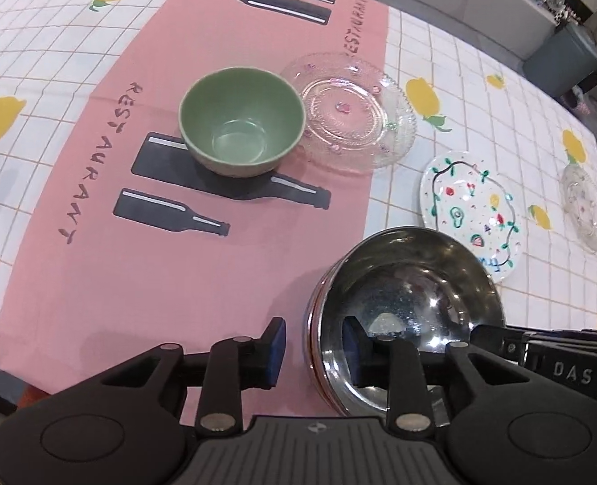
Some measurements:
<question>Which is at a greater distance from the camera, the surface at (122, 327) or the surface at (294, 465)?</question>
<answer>The surface at (122, 327).</answer>
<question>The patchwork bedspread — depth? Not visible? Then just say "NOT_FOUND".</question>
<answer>NOT_FOUND</answer>
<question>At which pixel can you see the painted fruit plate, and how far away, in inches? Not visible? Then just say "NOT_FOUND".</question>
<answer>(471, 212), 12.5 inches</answer>
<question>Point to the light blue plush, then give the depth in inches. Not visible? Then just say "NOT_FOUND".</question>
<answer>NOT_FOUND</answer>
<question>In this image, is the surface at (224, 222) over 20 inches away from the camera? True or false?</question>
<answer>False.</answer>
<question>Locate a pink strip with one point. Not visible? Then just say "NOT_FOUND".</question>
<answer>(92, 238)</answer>
